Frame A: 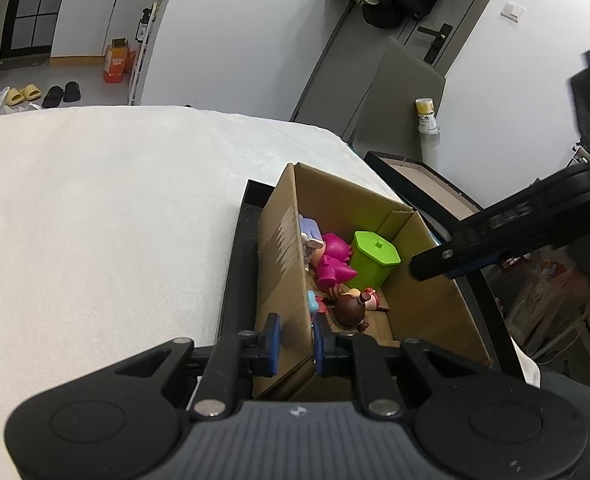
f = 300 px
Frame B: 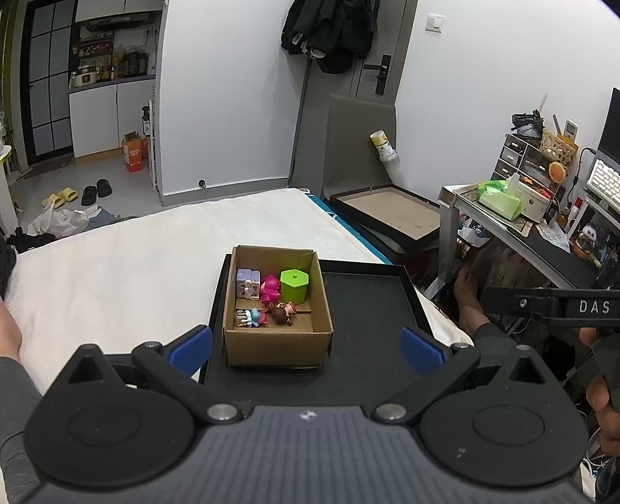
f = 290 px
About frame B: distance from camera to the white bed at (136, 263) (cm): 58.7
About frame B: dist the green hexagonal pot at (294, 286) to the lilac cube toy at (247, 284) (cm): 8.6
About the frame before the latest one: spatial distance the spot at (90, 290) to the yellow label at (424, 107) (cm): 103.7
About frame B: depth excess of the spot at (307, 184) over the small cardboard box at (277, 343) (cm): 150.1
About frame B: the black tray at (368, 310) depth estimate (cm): 57.7
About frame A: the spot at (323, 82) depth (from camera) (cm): 149.6
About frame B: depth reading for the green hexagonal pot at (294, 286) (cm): 51.7
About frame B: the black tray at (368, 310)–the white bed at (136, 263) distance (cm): 52.9
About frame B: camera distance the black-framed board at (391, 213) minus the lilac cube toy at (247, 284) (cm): 47.6
